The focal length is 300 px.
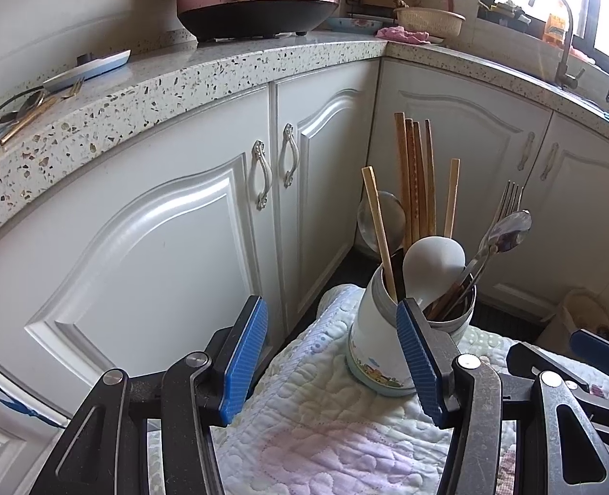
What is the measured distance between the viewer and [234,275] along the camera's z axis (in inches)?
17.74

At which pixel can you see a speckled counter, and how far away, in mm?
[190,79], 218 mm

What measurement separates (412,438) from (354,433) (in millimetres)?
58

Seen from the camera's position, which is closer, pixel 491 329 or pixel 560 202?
pixel 560 202

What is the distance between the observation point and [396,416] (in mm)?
247

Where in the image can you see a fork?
(510,199)

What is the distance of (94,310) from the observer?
9.36 inches

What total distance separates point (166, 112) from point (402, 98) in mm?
639

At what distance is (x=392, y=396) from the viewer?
10.34 inches

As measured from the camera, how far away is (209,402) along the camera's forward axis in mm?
69

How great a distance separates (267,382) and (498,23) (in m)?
1.342

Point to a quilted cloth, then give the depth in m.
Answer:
[334, 449], 0.225 m

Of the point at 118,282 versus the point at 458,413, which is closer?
the point at 458,413

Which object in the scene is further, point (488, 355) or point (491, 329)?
point (491, 329)

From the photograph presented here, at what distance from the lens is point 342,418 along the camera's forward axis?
0.816 ft

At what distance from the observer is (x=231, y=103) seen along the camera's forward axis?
29.8 cm

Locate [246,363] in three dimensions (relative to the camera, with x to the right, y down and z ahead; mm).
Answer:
(-20, 38, 91)

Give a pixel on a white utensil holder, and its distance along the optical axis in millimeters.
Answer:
(375,338), 223 millimeters

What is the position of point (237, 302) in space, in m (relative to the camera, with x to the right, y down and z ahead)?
(-0.114, 0.093, 0.486)

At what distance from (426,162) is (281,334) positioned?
2.063ft

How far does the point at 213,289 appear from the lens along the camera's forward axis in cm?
41.2
